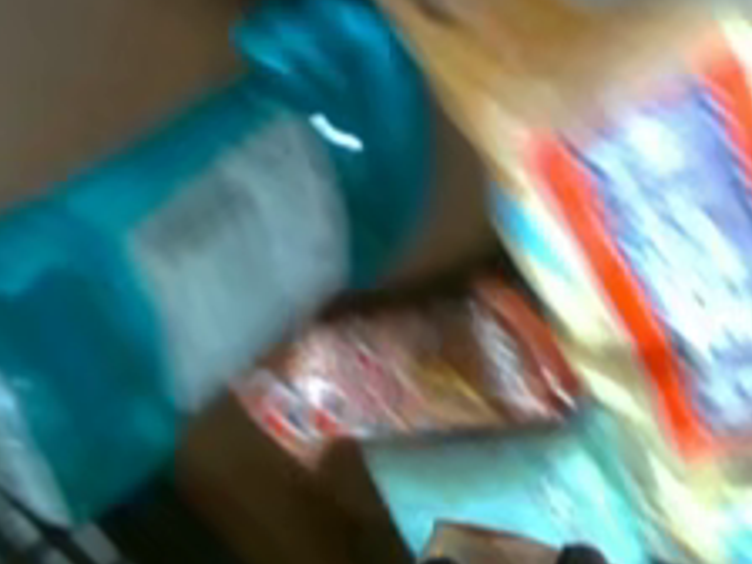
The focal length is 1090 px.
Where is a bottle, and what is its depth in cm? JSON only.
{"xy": [88, 313], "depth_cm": 22.5}
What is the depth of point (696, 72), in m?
0.176
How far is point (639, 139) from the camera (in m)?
0.184
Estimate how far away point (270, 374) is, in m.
0.394
